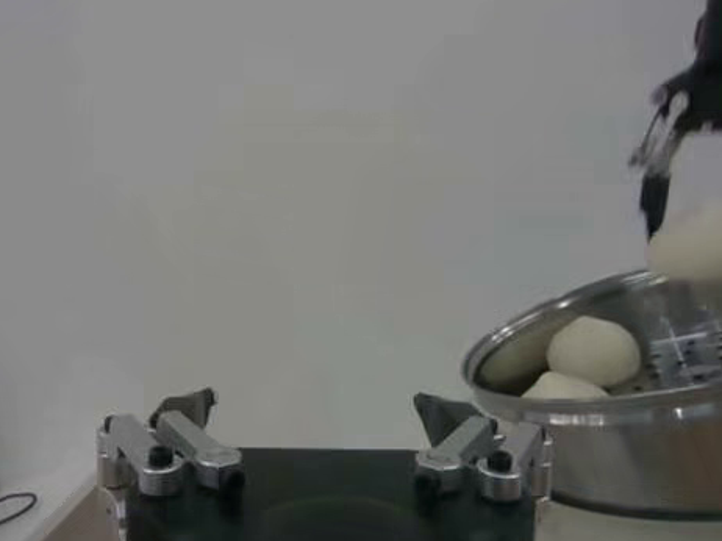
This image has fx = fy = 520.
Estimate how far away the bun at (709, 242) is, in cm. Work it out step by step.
Physical size ≈ 5.5 cm
Edge pixels: (709, 202), (709, 279)
Size in the image = 279 − 202 = 77 px
Depth = focal length × physical size / size in the image = 520 × 5.5 / 77 = 37.1 cm
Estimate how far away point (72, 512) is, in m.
0.60
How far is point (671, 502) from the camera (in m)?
0.28
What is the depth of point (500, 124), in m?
0.71
